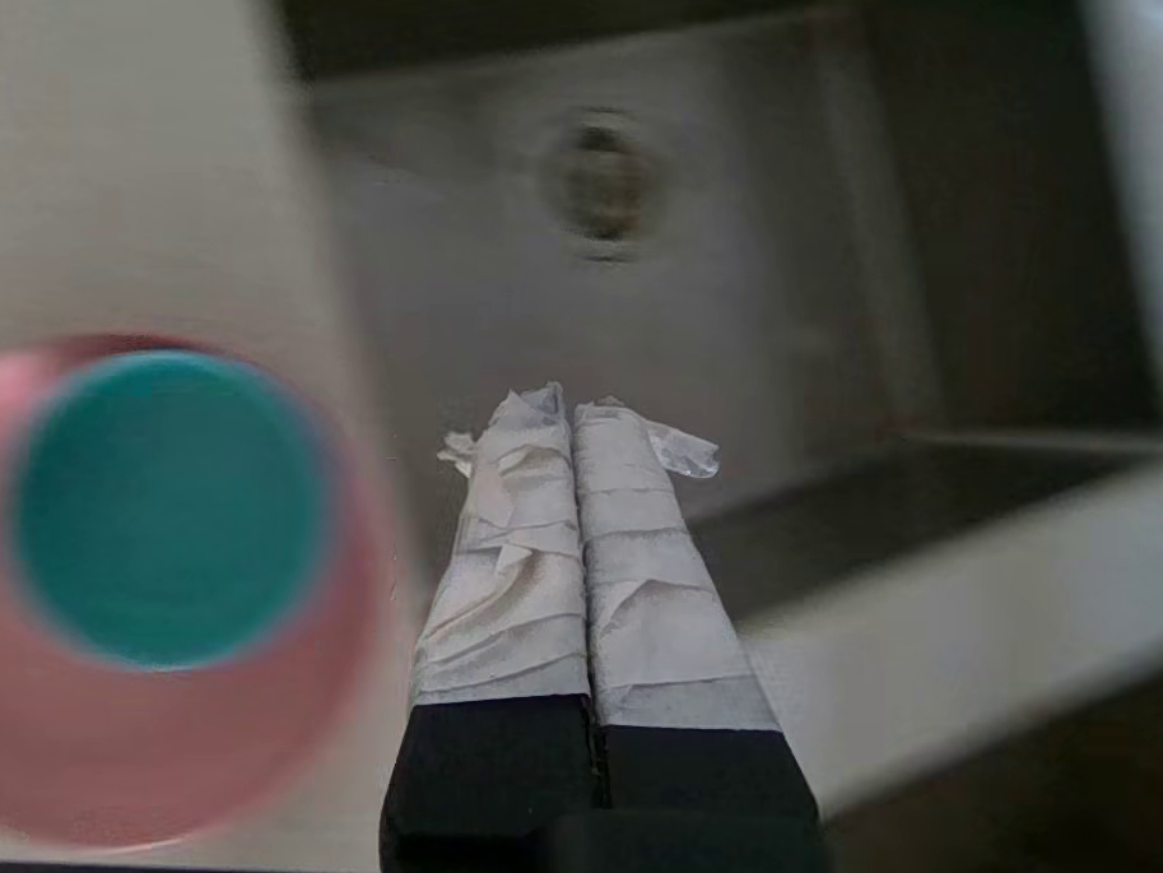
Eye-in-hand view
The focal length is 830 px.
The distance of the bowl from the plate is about 10.5cm.
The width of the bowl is 10.6cm.
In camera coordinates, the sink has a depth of 67.6cm.
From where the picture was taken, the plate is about 31.7cm away.
